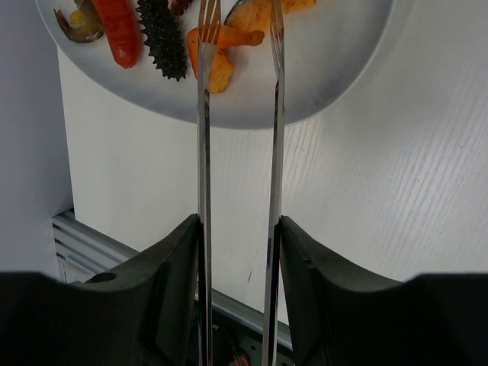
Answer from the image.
[request] Is it more than 11 cm in a straight line from the gripper's fingertips to the food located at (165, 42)? Reply YES or NO.
[reply] YES
[request] The white plate located at (332, 38) is where the food has to end up. Which way does it move, left or right?
[reply] right
